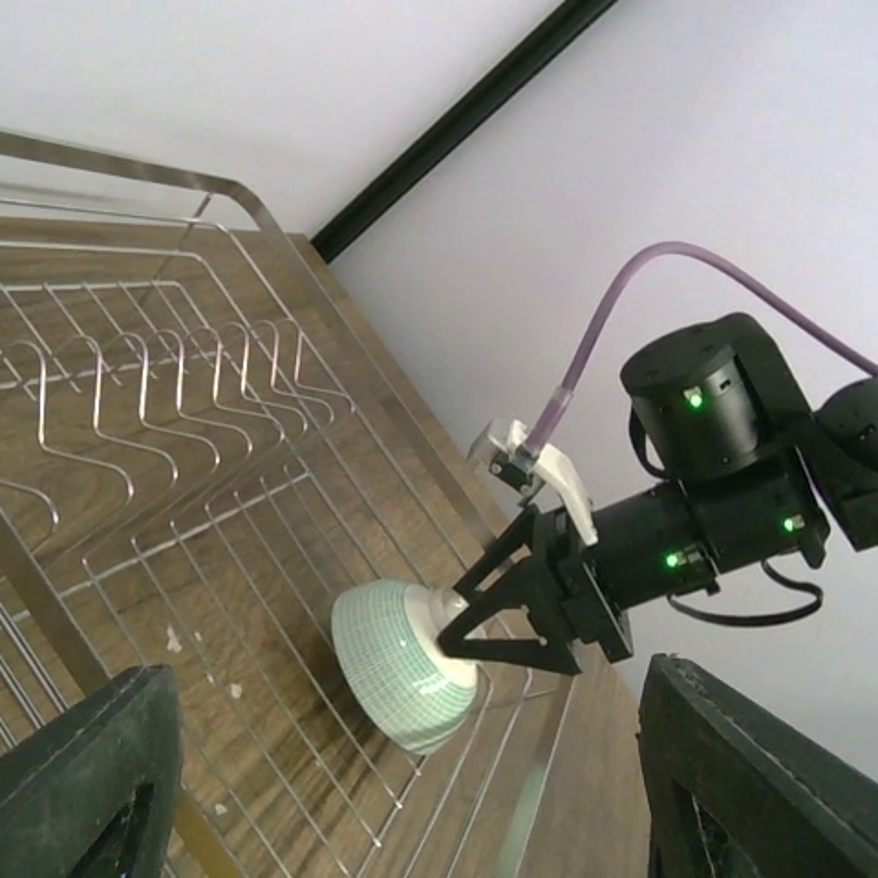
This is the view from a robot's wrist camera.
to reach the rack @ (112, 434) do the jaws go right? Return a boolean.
false
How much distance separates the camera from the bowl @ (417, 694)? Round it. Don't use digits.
forty centimetres
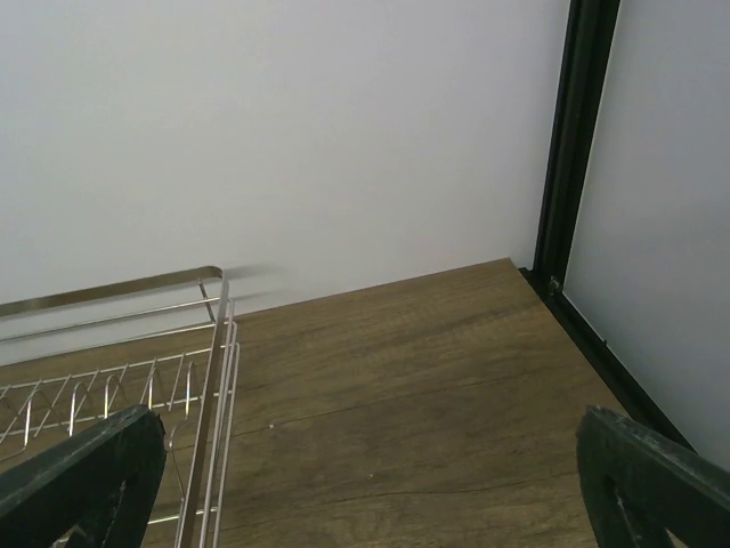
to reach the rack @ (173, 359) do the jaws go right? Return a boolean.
false
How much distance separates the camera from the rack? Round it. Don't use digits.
forty-nine centimetres
